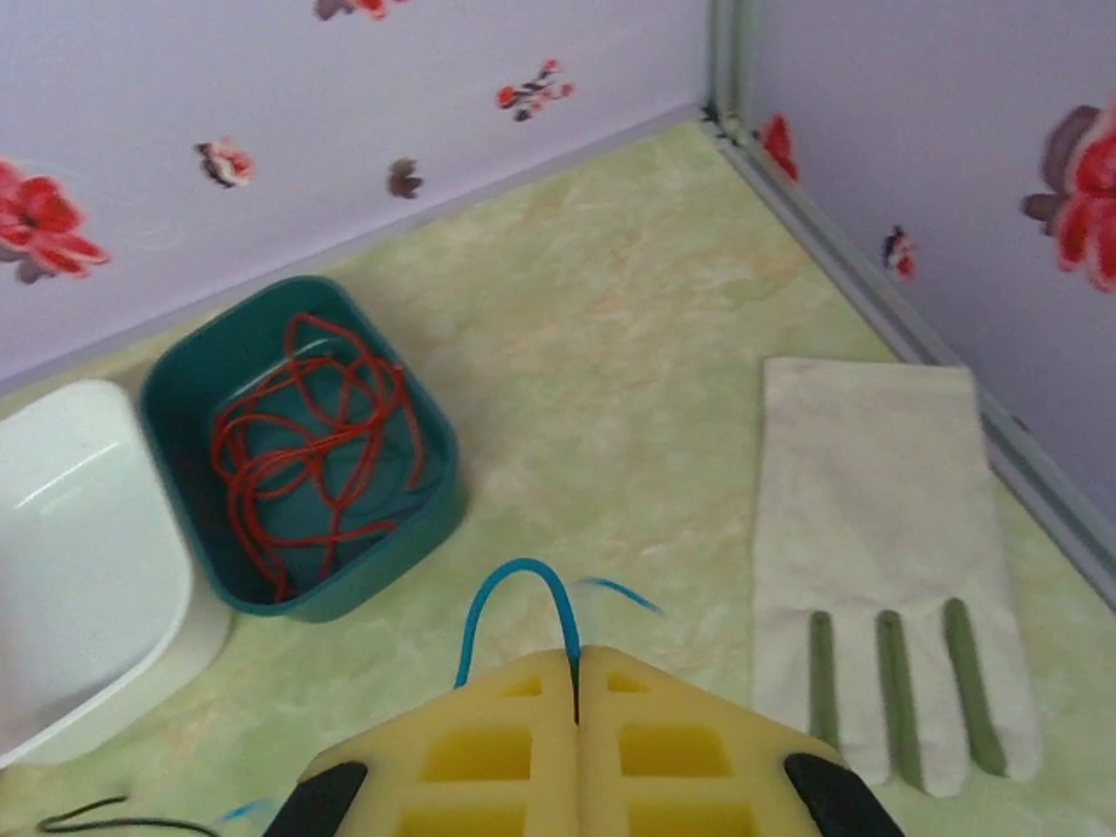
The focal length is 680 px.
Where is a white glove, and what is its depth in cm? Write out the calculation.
Location: (881, 558)
Edge pixels: (897, 365), (897, 775)
Span in pixels = 775 - 365 = 410 px
True span ≈ 24.5 cm
Distance = focal length × true span / span in pixels = 680 × 24.5 / 410 = 40.6 cm
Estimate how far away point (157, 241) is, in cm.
57.7
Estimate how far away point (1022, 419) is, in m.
0.460
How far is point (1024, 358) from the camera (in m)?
0.440
